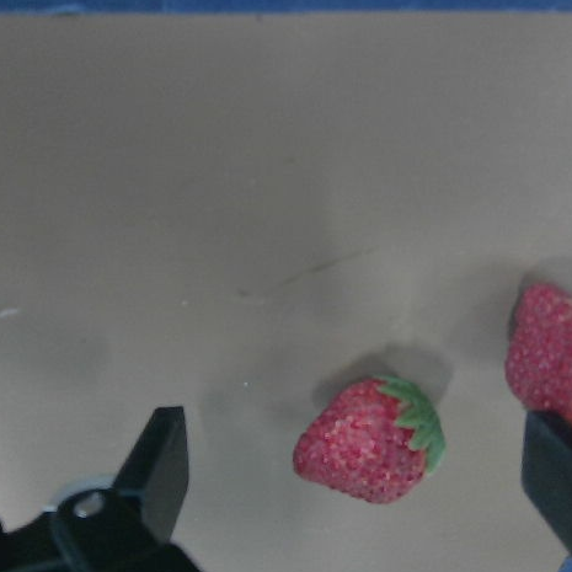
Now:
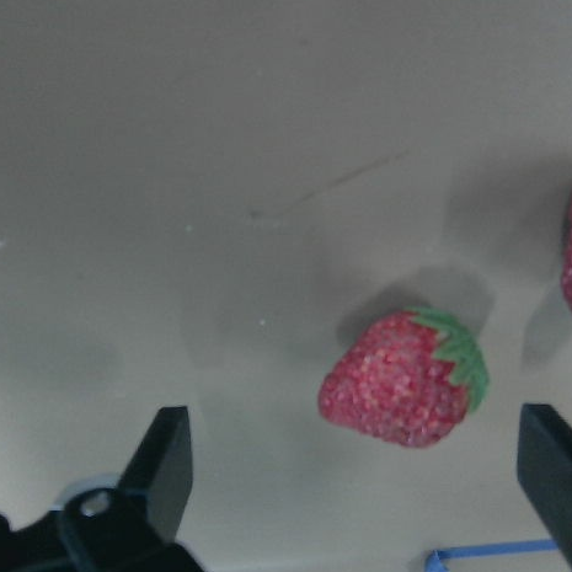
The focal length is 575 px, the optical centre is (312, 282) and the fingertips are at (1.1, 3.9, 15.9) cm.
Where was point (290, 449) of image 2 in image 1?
[267, 499]
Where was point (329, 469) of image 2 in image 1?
[301, 520]
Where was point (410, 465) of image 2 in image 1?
[375, 518]
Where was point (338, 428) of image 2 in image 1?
[310, 483]
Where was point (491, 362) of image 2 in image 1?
[450, 428]
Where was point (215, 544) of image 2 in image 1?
out of view
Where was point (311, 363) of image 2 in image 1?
[289, 422]
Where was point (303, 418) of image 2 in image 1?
[280, 469]
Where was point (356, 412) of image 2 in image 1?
[326, 470]
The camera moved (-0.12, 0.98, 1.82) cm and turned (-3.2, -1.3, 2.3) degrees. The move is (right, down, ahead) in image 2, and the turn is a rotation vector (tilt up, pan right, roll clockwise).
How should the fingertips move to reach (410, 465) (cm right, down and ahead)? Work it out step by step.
In image 1: (375, 518)
Lens distortion: small, but the parallax is too slight for a reliable depth
Estimated depth ≈ 18.8 cm
Right of the camera = (x - centre x) * depth / focal length = (410 - 312) * 18.8 / 575 = 3.2 cm
Down from the camera = (y - centre y) * depth / focal length = (465 - 282) * 18.8 / 575 = 6.0 cm
Offset = (right, down, depth) - fingertips = (3.2, 6.0, 18.8) - (1.1, 3.9, 15.9) = (2.1, 2.1, 2.9) cm
Would closing now pinch that exact spot? no
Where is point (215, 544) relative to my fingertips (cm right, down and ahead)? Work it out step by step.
In image 1: out of view, so can't triangulate
Estimated depth ≈ 21.2 cm
Right of the camera = (x - centre x) * depth / focal length = (215 - 312) * 21.2 / 575 = -3.6 cm
Down from the camera = (y - centre y) * depth / focal length = (544 - 282) * 21.2 / 575 = 9.7 cm
Offset = (right, down, depth) - fingertips = (-3.6, 9.7, 21.2) - (1.1, 3.9, 15.9) = (-4.7, 5.8, 5.3) cm
Would closing now pinch that exact spot? no
